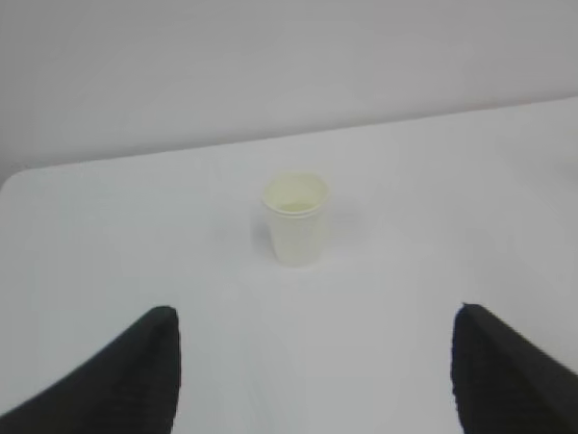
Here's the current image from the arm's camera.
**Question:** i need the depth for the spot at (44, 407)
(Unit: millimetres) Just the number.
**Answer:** 80

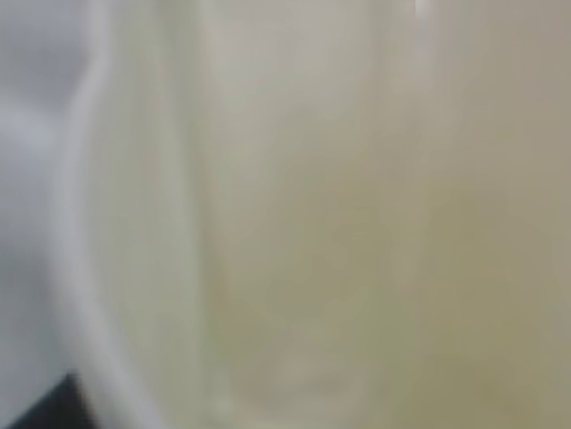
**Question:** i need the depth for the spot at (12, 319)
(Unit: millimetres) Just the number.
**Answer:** 182

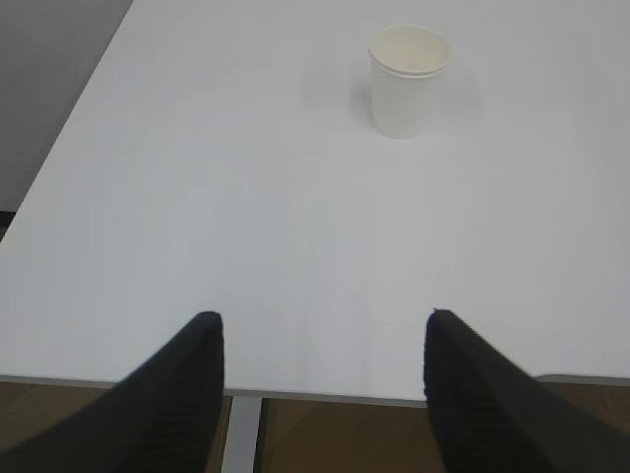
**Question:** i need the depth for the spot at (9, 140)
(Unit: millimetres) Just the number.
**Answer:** 925

